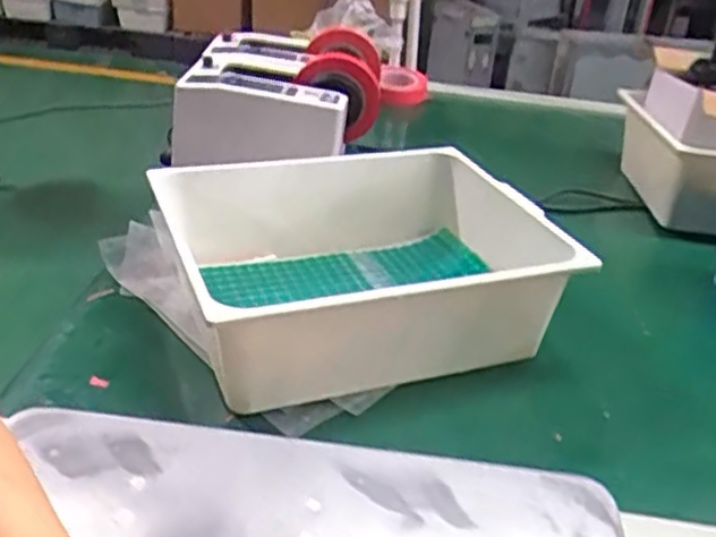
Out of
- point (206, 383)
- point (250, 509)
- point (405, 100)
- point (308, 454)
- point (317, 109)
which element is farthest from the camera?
point (405, 100)

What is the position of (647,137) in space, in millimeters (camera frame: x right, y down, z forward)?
(482, -218, 1269)

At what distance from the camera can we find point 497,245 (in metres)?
0.84

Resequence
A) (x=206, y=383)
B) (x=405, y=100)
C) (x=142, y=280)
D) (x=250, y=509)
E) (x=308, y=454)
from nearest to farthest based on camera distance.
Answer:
(x=250, y=509) < (x=308, y=454) < (x=206, y=383) < (x=142, y=280) < (x=405, y=100)

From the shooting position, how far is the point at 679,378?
73.0 centimetres

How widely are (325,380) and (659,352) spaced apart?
0.35m

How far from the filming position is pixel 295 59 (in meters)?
1.03

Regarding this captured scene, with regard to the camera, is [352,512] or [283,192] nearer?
[352,512]

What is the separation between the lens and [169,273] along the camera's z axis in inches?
31.24

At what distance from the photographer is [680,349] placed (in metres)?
0.78

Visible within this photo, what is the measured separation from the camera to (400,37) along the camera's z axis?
1.39m

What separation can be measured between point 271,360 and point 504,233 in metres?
0.34

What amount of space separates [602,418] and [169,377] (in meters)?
0.39

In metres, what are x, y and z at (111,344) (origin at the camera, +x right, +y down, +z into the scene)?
(-0.231, 0.072, 0.713)

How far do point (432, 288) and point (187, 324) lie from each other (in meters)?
0.27

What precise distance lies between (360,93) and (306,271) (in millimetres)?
297

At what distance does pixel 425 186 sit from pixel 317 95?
7.02 inches

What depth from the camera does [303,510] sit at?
0.40 meters

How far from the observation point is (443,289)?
60.6cm

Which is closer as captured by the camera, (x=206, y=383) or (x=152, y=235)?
(x=206, y=383)

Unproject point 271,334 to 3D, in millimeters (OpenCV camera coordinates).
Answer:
(-66, 50, 578)

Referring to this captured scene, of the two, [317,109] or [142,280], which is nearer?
[142,280]

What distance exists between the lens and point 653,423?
671 millimetres
